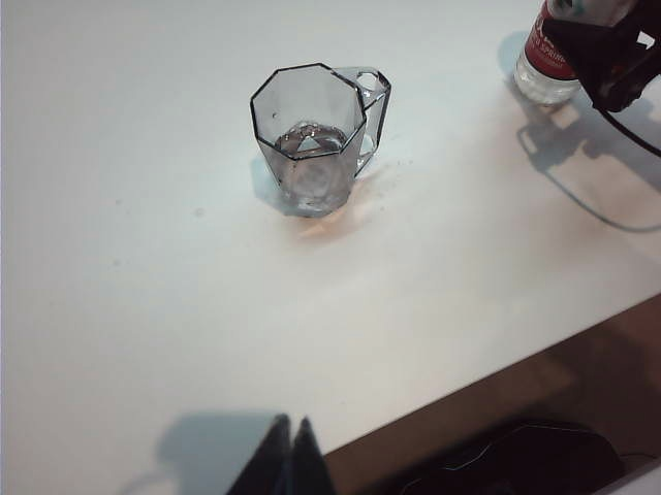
Input: Determine the left-right offset of the bottle near x=544, y=77 from the fingertips.
Output: 0.188 m to the right
Input: How distant is the mug near x=317, y=113 from the gripper fingertips?
Output: 0.313 m
Input: Estimate depth: the bottle near x=544, y=77.
Output: 0.418 m
